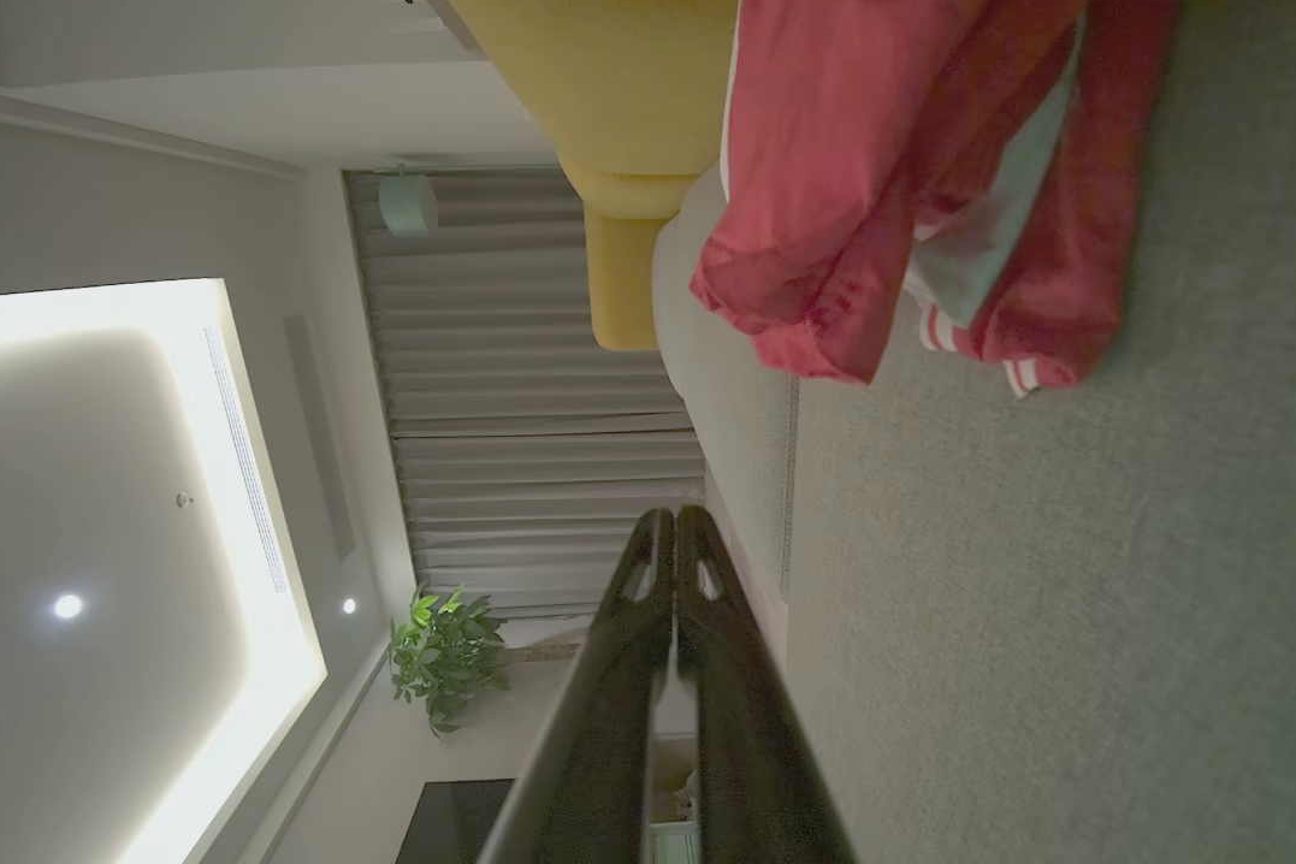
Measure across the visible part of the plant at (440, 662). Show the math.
True span ≈ 54.5 cm
Endpoints: (395, 666), (494, 658)
Span in pixels = √((494 - 395)² + (666 - 658)²) = 99 px
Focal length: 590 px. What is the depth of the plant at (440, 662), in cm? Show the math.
Depth = focal length · true span / span in pixels = 590 · 54.5 / 99 = 324.8 cm
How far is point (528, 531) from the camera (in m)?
4.05
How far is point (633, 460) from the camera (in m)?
3.91
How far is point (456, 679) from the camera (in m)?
3.38
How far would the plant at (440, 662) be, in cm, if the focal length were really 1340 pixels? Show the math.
Depth = focal length · true span / span in pixels = 1340 · 54.5 / 99 = 737.7 cm
